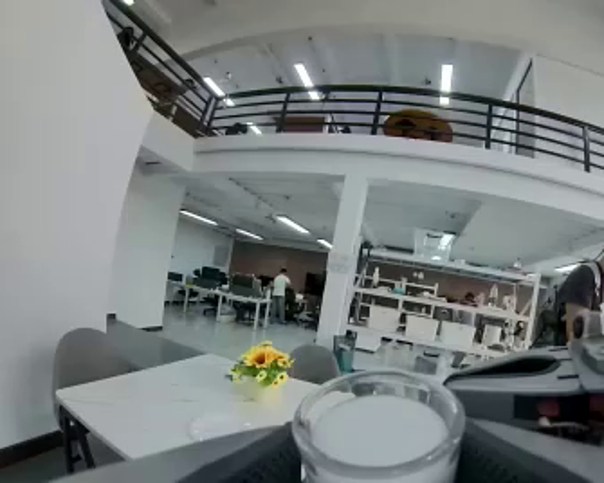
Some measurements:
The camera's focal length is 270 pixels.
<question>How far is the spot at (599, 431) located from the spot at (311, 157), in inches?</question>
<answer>129.3 in</answer>
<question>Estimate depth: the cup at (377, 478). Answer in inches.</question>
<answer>2.5 in</answer>
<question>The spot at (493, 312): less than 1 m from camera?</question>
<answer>Nope</answer>
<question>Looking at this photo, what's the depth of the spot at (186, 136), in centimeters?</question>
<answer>375.6 cm</answer>
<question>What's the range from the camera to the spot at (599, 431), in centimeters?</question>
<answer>7.8 cm</answer>
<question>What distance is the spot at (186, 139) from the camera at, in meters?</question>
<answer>3.753 m</answer>
